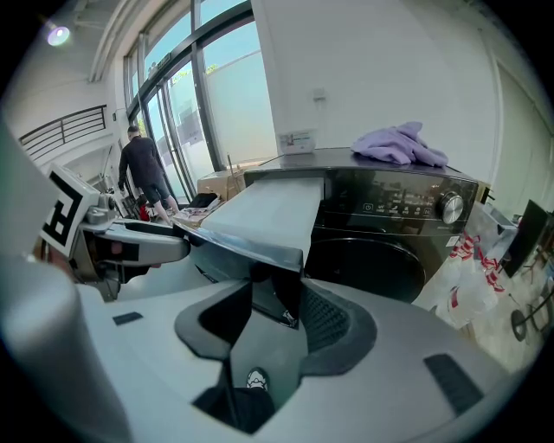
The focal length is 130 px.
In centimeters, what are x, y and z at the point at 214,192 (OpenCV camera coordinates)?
(-62.4, -24.1, 122.1)

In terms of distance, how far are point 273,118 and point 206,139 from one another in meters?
1.06

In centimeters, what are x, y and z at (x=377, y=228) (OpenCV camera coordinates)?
(21.1, 2.6, 23.2)

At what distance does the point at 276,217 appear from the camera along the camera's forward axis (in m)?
0.18

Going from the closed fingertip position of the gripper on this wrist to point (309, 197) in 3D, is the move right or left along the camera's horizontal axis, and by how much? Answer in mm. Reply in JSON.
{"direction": "right", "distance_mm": 62}

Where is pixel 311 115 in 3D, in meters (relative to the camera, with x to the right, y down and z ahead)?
(0.252, -0.737, 0.794)

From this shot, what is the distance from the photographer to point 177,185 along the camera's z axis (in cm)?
210.0

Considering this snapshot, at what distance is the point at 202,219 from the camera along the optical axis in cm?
93.9

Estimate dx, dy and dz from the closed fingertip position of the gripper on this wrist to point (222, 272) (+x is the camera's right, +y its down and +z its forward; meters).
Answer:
(-0.051, 0.007, 0.022)

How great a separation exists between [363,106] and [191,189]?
8.063ft

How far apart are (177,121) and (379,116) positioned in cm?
246.6

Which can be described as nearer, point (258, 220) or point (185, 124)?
point (258, 220)

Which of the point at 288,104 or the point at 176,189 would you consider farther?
the point at 176,189

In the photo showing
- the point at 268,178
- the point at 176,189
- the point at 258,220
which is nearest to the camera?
the point at 258,220

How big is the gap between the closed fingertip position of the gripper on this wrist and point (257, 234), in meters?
0.06

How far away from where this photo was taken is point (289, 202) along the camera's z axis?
206mm

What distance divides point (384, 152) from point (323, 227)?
0.686ft

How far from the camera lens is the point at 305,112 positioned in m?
0.80

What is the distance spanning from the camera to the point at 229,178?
115.3cm

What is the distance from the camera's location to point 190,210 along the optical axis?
1.08 metres

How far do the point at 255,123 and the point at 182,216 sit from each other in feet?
3.84

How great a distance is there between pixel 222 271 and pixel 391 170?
0.30 metres

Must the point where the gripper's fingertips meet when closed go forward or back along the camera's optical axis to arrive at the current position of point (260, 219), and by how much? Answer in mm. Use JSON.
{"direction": "forward", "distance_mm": 75}

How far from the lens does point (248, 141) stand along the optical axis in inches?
51.49

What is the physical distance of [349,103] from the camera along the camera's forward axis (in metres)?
0.66

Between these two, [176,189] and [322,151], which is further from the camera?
[176,189]

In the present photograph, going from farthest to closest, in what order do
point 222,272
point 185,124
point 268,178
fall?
1. point 185,124
2. point 268,178
3. point 222,272
